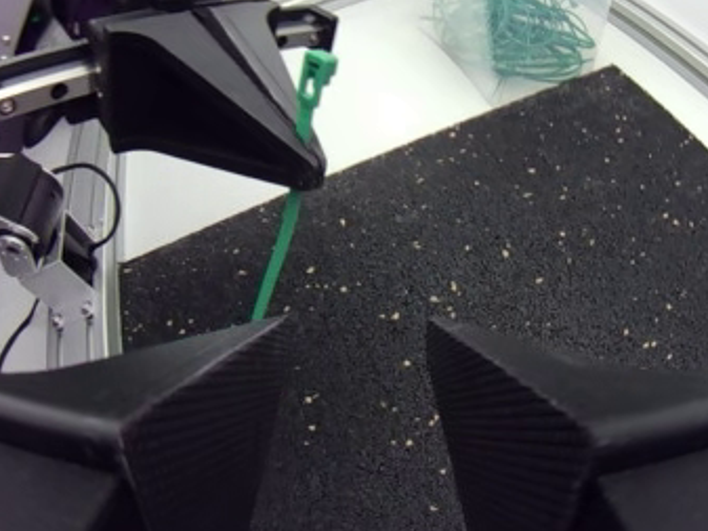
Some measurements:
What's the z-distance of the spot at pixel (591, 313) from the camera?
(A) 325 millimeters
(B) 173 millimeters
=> A
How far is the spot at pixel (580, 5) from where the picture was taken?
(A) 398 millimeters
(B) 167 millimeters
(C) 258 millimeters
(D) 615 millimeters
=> A
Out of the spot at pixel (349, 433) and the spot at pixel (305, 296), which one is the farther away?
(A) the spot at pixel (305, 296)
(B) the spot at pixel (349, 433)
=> A
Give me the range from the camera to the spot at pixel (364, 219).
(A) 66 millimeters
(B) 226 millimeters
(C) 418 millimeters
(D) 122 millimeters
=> C
